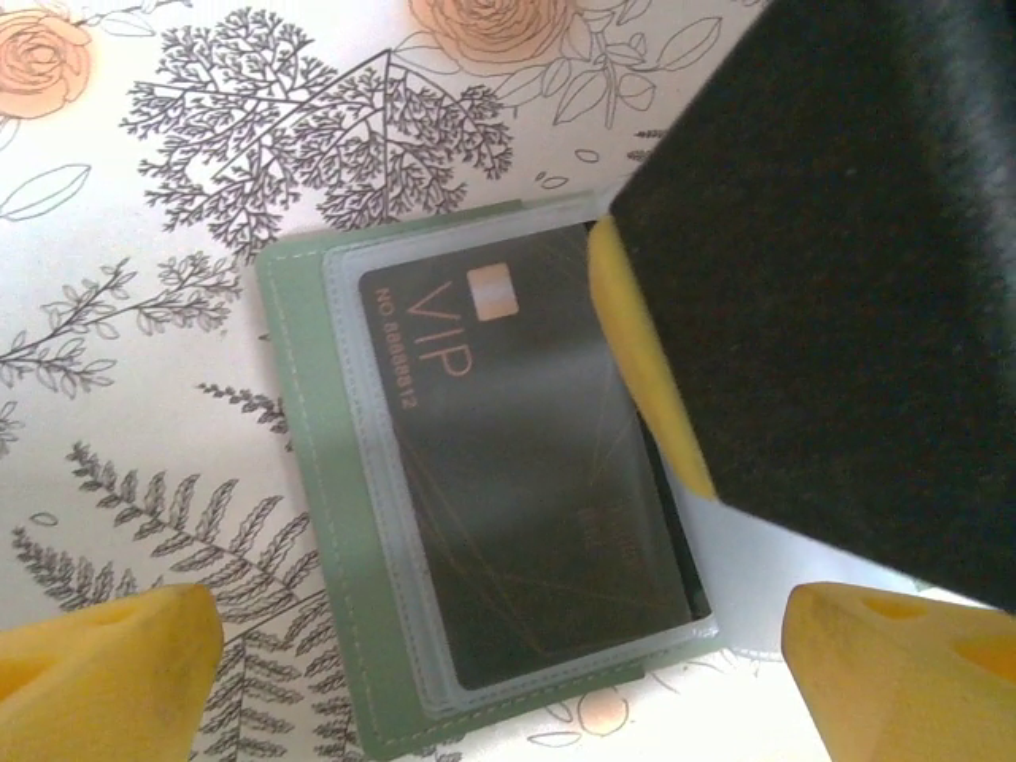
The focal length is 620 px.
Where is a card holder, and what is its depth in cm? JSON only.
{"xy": [310, 477], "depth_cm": 12.5}
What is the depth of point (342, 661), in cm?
12.5
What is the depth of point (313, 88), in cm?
14.1
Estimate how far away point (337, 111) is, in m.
0.140
